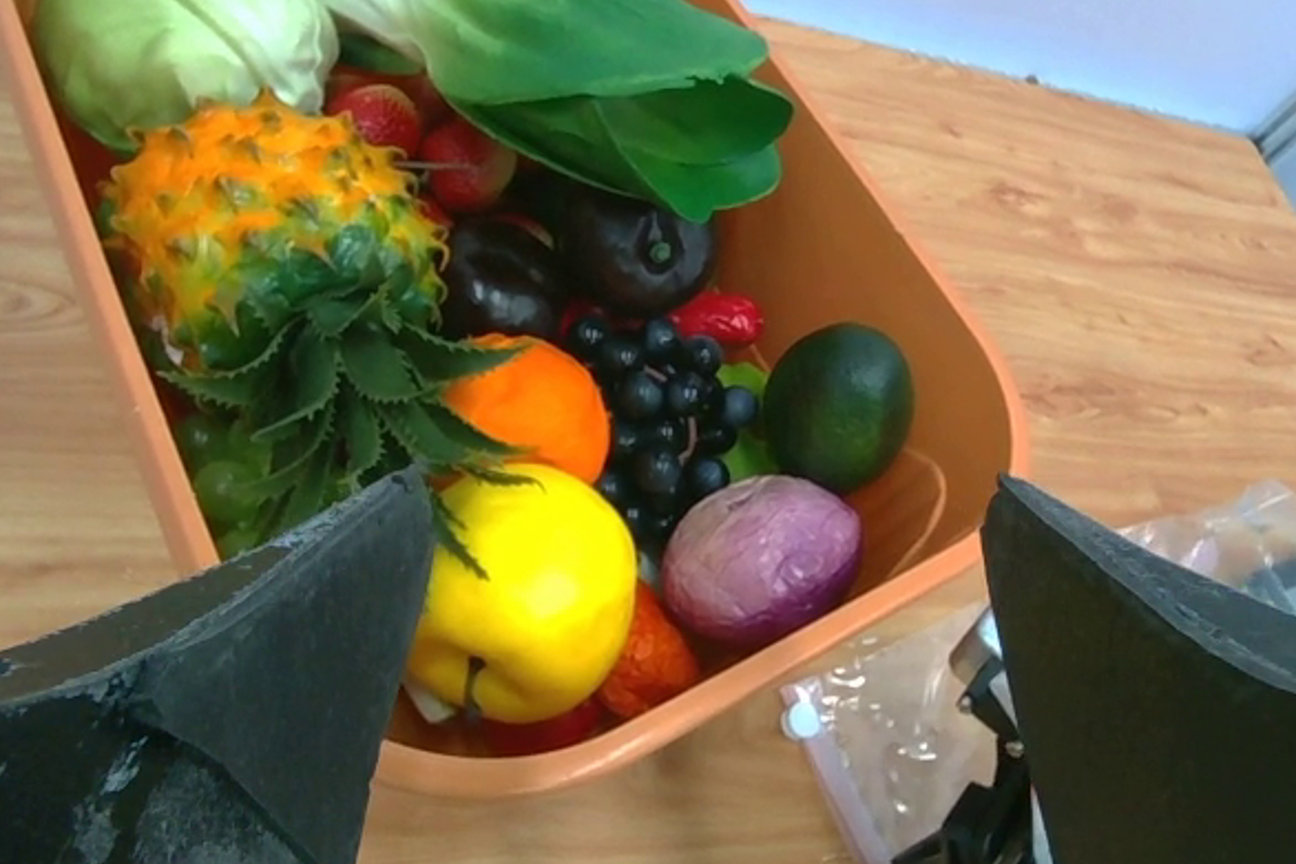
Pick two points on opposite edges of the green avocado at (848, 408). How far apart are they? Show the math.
Physical size ≈ 5.5 cm
Endpoints: (771, 377), (908, 432)
Size in the image = √((908 − 771)² + (432 − 377)²) = 148 px
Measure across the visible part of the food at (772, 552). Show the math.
Physical size ≈ 7.3 cm
Endpoints: (668, 605), (854, 512)
Size in the image = √((854 − 668)² + (605 − 512)²) = 208 px
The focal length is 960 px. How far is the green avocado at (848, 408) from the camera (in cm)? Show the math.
Depth = focal length × physical size ÷ size in the image = 960 × 5.5 ÷ 148 = 35.7 cm
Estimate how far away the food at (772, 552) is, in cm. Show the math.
Depth = focal length × physical size ÷ size in the image = 960 × 7.3 ÷ 208 = 33.7 cm
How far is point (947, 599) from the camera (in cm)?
50.1
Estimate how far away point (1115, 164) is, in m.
0.82
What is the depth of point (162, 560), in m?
0.37
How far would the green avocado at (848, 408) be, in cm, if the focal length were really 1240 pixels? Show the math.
Depth = focal length × physical size ÷ size in the image = 1240 × 5.5 ÷ 148 = 46.1 cm
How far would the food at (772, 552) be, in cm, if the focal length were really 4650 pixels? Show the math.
Depth = focal length × physical size ÷ size in the image = 4650 × 7.3 ÷ 208 = 163.2 cm
